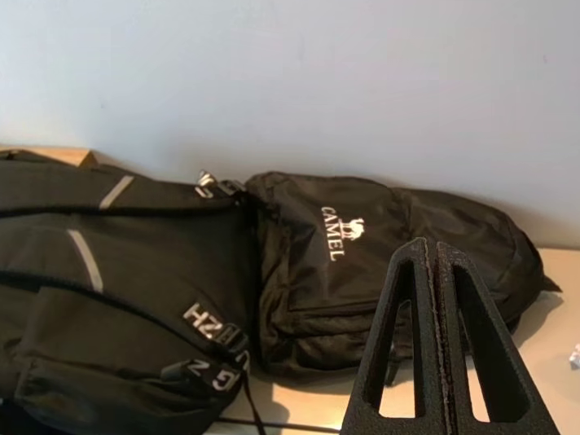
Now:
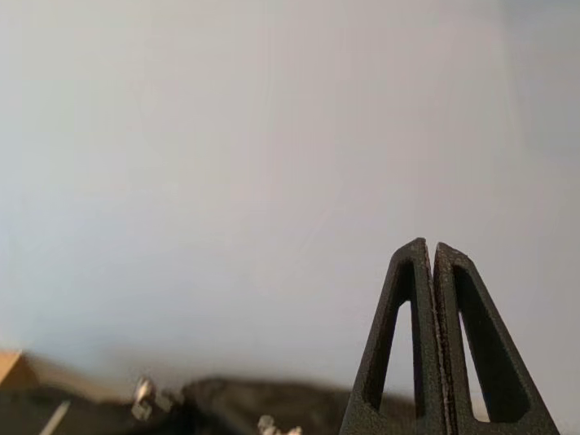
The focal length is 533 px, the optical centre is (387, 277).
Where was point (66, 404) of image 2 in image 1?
[130, 177]
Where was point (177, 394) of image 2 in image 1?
[238, 185]
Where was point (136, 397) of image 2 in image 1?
[199, 183]
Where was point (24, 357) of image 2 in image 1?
[92, 154]
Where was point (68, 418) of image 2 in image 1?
[133, 187]
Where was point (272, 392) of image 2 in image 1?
[335, 183]
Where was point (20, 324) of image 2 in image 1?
[84, 115]
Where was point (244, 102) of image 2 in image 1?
out of view
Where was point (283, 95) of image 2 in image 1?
out of view
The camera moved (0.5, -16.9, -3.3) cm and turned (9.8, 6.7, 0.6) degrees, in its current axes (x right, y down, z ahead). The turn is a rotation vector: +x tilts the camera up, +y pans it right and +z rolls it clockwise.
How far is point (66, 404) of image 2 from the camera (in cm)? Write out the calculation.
In image 1: (130, 177)
Lens distortion: small
With the camera's turn undone = (130, 177) rotated by (-9.8, -6.7, -0.6) degrees = (53, 269)
Disparity in y = 269 - 404 = -135 px
Pixels from centre = 269 - 277 = -8 px
Depth = (focal length * move down - pixels from centre * move ahead) / disparity = (533 * (-16.9) - (-8) * (-3.3)) / (-135) = (-9007.7 - 26.4) / (-135) = -9034.1 / (-135) = 66.9 cm
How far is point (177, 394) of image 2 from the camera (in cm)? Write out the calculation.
In image 1: (238, 185)
Lens distortion: small
With the camera's turn undone = (238, 185) rotated by (-9.8, -6.7, -0.6) degrees = (170, 277)
Disparity in y = 277 - 394 = -117 px
Pixels from centre = 277 - 277 = 0 px
Depth = (focal length * move down - pixels from centre * move ahead) / disparity = (533 * (-16.9) - 0 * (-3.3)) / (-117) = (-9007.7 - 0) / (-117) = -9007.7 / (-117) = 77.0 cm
